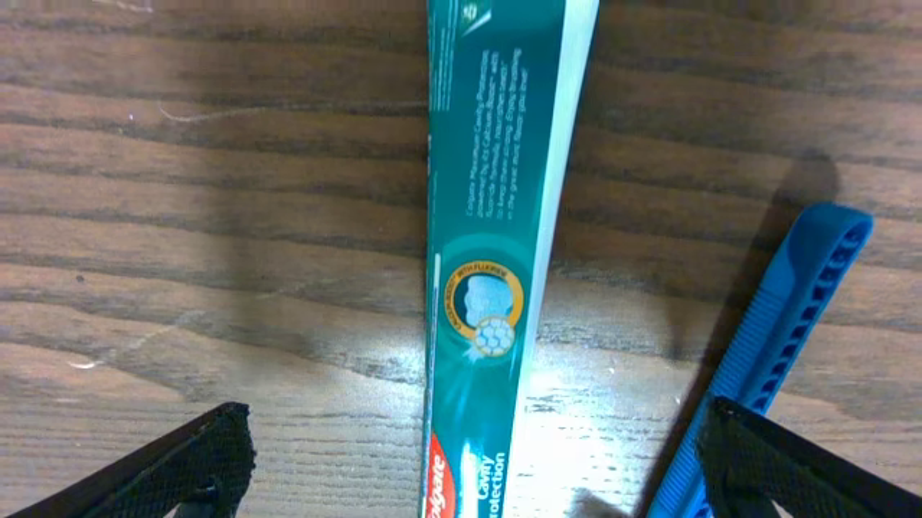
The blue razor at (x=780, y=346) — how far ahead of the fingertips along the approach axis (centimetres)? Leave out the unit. 0.6
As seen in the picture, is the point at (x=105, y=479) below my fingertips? yes
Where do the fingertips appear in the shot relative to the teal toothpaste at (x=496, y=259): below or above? below
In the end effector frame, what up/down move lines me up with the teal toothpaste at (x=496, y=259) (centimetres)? up by 3.5
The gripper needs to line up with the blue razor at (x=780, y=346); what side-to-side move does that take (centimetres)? right by 6.4
